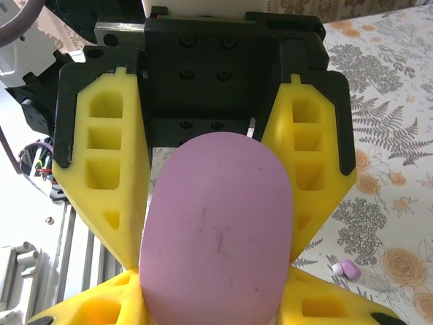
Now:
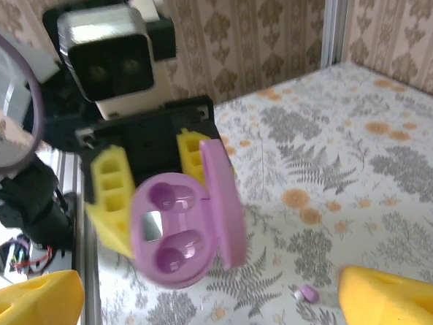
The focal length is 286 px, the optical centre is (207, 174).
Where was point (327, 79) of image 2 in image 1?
[424, 20]
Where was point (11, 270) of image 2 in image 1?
[36, 174]
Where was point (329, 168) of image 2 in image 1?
[402, 132]
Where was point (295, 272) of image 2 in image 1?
[337, 242]
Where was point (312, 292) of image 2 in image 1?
[353, 268]
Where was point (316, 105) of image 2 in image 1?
[402, 51]
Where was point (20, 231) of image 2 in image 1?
[46, 136]
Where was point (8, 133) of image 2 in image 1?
[41, 22]
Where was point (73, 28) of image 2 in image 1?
out of view
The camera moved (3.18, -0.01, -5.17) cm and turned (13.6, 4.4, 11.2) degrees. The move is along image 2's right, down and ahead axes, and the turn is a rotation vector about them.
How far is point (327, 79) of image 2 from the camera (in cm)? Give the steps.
Same point in image 1: (424, 20)
Lens distortion: small
Without the rotation = (424, 20) rotated by (-13.6, -4.4, -11.2) degrees = (350, 73)
Disparity in x = 350 - 327 = 23 px
Pixels from centre = 350 - 207 = 143 px
Depth = (focal length * move right - pixels from centre * move ahead) / disparity = (286 * 3.18 - 143 * (-5.17)) / 23 = (909.48 - (-739.31)) / 23 = 1648.79 / 23 = 71.7 cm
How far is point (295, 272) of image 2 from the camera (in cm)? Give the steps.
Same point in image 1: (337, 242)
Lens distortion: small
Without the rotation = (337, 242) rotated by (-13.6, -4.4, -11.2) degrees = (338, 288)
Disparity in x = 338 - 295 = 43 px
Pixels from centre = 338 - 207 = 131 px
Depth = (focal length * move right - pixels from centre * move ahead) / disparity = (286 * 3.18 - 131 * (-5.17)) / 43 = (909.48 - (-677.27)) / 43 = 1586.75 / 43 = 36.9 cm
